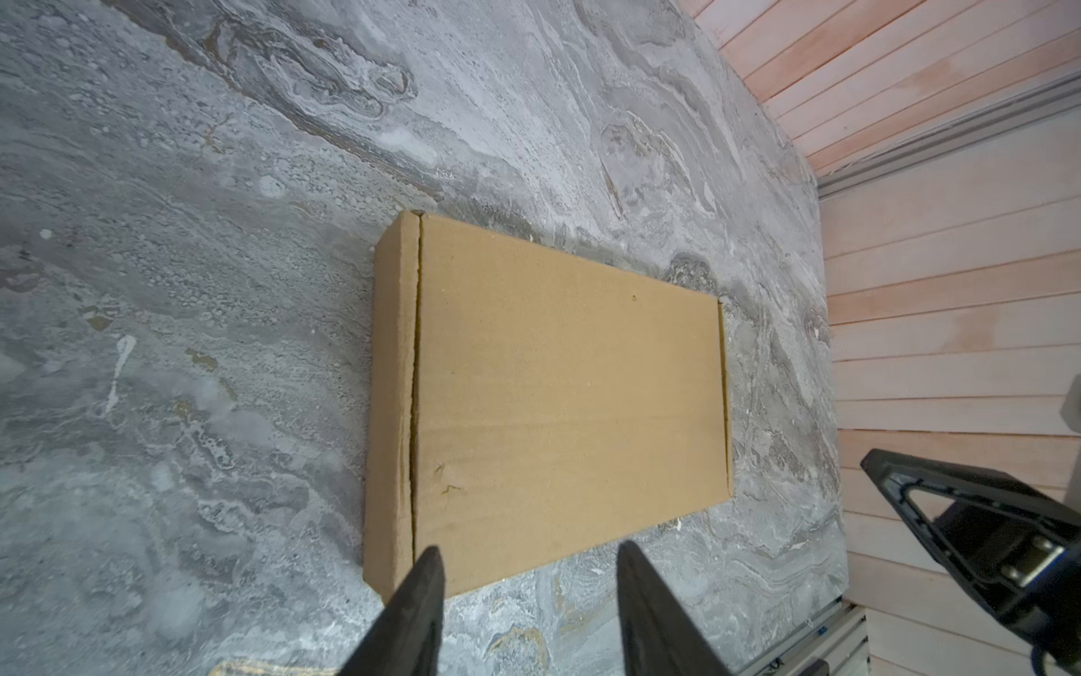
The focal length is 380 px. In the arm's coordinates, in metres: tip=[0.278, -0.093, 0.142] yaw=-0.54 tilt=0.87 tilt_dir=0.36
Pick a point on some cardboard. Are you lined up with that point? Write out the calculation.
Cardboard: at (549, 437)
Where the gripper would land if lowered vertically: (410, 510)
Offset right in the picture ~ 0.075 m
Offset up in the picture ~ 0.025 m
Picture right, in the arm's axes = (cos(yaw), sin(yaw)) = (cos(-0.54), sin(-0.54)) = (0.858, -0.514)
Picture up, in the arm's axes = (-sin(yaw), cos(yaw)) = (0.514, 0.858)
Move = offset right * picture right + offset up * picture up = 0.075 * (0.858, -0.514) + 0.025 * (0.514, 0.858) = (0.077, -0.017) m
Target = tip + move = (0.278, -0.093) + (0.077, -0.017) = (0.355, -0.110) m
Length of the move = sqrt(0.077**2 + (-0.017)**2) = 0.079 m
Lined up (within 0.02 m)? 0.079 >= 0.02, so no
